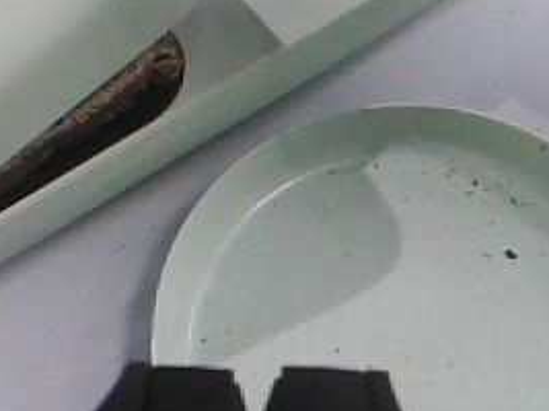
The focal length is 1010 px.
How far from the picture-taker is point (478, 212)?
1.280ft

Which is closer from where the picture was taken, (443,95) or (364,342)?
(364,342)

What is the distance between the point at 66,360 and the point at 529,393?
167mm

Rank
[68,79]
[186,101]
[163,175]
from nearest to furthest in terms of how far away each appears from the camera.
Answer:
[68,79] → [186,101] → [163,175]

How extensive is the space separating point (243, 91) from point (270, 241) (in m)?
0.059

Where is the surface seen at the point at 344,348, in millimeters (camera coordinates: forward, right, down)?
(367, 25, 52)

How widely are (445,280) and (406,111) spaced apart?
0.068 metres

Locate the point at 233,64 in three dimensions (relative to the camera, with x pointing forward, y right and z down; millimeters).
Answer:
(360, -15, -50)

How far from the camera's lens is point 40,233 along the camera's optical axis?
0.356 metres

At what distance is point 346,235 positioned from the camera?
1.268 ft

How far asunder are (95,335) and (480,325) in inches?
5.57

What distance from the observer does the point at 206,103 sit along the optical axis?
35.7 cm

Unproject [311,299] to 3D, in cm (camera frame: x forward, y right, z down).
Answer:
(37.5, 1.4, 3.5)

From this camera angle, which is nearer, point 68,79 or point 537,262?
point 68,79

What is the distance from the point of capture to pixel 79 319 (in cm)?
37.9

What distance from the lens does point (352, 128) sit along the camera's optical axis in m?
0.396

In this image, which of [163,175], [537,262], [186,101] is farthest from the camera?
[163,175]

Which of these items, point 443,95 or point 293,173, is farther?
point 443,95

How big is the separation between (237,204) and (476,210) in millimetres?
92

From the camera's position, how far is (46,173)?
336 mm

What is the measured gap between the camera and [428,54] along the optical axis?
42.9 centimetres

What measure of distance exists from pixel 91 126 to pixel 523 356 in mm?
172

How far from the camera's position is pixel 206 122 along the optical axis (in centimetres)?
36.8
